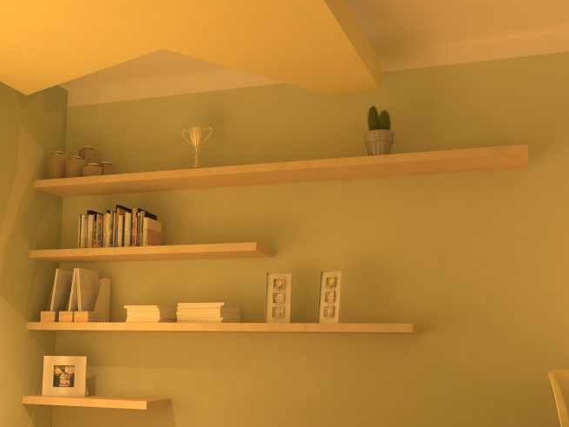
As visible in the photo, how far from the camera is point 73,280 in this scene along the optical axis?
4.13 m

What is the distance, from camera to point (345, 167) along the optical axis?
3.80m

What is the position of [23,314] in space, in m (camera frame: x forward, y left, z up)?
(4.11, 1.43, -0.55)

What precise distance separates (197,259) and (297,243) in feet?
1.85

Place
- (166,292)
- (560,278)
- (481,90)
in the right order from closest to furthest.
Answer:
1. (560,278)
2. (481,90)
3. (166,292)

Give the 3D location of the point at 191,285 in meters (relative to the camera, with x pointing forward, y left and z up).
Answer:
(4.22, 0.52, -0.40)

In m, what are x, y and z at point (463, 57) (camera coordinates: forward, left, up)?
(4.01, -0.90, 0.79)

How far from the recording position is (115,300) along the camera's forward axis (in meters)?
4.33

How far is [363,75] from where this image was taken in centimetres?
375

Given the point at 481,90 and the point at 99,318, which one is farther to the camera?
the point at 99,318

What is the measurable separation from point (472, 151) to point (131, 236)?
1.81m

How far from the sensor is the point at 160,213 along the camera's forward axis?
14.3ft

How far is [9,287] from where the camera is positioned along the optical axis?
400 centimetres

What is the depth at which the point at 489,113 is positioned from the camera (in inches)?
155

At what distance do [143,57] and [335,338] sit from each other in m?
1.81

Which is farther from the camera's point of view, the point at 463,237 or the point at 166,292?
the point at 166,292

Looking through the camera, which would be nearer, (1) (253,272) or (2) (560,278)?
(2) (560,278)

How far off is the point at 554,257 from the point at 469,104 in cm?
86

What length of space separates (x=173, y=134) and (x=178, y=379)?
139cm

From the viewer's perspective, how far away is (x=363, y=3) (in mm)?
3548

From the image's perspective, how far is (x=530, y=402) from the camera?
143 inches

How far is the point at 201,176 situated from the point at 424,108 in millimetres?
1194

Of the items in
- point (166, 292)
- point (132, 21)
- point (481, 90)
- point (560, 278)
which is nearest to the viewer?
point (132, 21)
